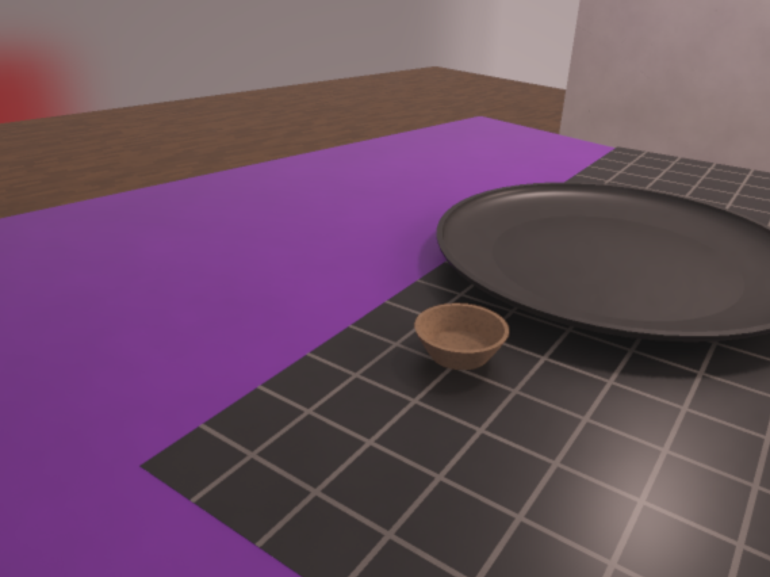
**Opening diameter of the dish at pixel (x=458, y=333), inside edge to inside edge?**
around 1.8 in

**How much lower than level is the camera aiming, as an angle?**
around 28°

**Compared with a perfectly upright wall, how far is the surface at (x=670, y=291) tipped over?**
around 90°

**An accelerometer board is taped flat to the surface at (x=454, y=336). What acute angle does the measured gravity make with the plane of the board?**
around 88°

